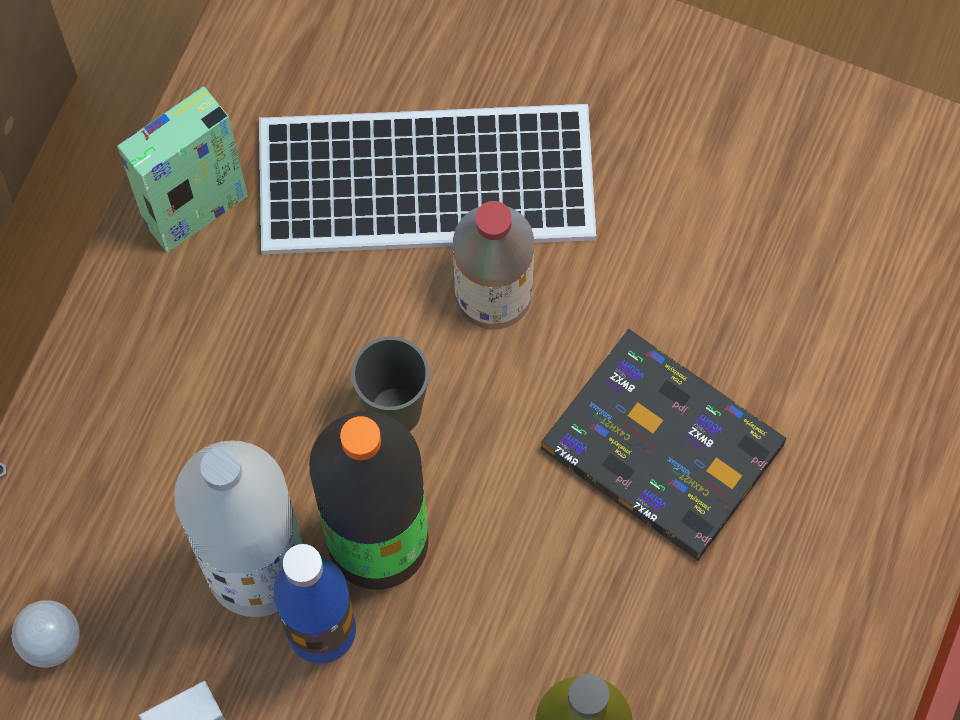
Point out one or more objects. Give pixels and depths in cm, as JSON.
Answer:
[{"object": "keyboard", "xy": [422, 176], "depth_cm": 234.6}, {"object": "cup", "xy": [392, 379], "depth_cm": 227.7}]

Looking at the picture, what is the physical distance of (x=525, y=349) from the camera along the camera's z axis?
231.0cm

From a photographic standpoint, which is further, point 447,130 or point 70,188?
point 70,188

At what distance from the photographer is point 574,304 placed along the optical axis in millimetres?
2324

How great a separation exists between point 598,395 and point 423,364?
17.0 cm

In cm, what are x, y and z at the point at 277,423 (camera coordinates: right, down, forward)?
(-17.9, 5.6, 229.0)

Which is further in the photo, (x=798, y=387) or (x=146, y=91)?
(x=146, y=91)

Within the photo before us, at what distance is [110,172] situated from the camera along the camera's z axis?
3247 millimetres

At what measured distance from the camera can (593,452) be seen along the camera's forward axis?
2.254 m

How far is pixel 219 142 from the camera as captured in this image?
2.221 m

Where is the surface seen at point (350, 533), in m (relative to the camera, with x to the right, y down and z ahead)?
(-0.103, 0.138, 2.072)

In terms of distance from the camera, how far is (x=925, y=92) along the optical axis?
2.388 metres

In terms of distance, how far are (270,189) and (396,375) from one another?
21.7 centimetres

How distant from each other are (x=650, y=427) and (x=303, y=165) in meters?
0.398

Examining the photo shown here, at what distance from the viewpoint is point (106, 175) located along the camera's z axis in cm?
324.6

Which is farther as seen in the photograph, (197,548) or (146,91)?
(146,91)

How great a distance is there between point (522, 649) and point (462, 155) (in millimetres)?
455

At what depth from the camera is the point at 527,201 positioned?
2338 millimetres
